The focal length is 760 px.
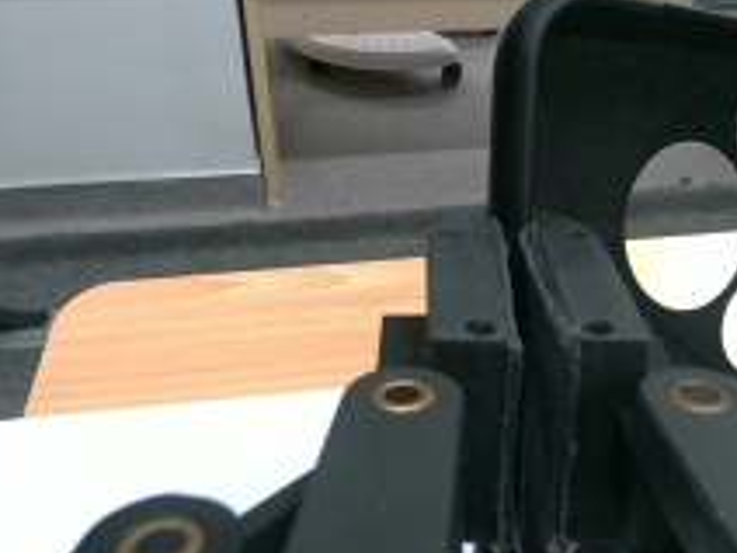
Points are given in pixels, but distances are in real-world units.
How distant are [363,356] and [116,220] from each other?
1221 millimetres

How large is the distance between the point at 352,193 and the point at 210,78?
0.360m

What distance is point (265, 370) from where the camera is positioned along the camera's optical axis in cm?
32.4

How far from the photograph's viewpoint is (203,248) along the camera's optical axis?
4.524 ft

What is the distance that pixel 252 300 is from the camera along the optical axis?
357 mm

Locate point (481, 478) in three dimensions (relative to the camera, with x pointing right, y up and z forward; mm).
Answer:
(12, -21, 80)

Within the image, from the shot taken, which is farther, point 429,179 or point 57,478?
point 429,179

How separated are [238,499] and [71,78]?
1.182 m

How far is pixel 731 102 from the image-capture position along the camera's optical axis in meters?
0.123

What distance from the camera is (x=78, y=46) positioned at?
1237 mm

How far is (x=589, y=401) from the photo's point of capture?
73 millimetres

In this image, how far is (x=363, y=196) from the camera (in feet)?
4.904

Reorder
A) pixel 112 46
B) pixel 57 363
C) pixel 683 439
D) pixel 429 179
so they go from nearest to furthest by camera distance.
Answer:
pixel 683 439, pixel 57 363, pixel 112 46, pixel 429 179

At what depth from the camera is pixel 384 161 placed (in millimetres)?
1589

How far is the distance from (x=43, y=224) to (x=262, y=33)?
552 millimetres

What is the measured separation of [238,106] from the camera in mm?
1339

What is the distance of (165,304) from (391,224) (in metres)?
1.088

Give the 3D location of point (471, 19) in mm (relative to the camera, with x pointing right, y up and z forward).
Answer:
(184, 461, 1316)

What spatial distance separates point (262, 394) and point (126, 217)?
1220mm

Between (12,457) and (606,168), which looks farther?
(12,457)

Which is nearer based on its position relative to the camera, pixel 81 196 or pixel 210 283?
pixel 210 283

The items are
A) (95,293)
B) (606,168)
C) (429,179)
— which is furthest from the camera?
(429,179)

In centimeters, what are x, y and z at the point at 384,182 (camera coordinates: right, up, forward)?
(3.4, 19.2, 152.9)
